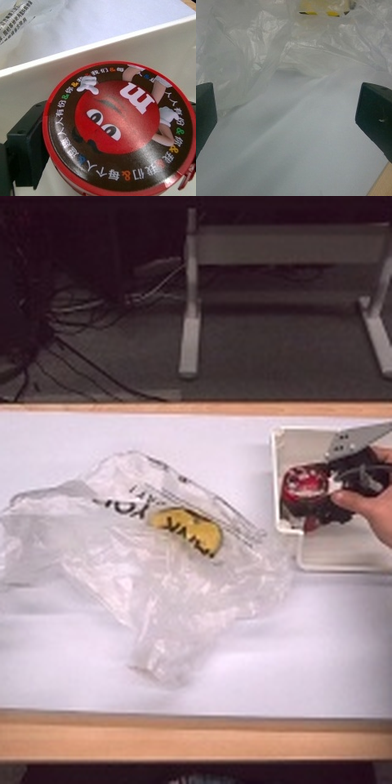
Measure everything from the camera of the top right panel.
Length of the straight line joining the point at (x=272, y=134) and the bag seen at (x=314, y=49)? approx. 10.6 cm
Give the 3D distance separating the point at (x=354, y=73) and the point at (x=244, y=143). approx. 20.6 cm
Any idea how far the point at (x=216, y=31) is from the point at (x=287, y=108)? approx. 12.2 cm
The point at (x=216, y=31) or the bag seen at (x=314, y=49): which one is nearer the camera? the point at (x=216, y=31)
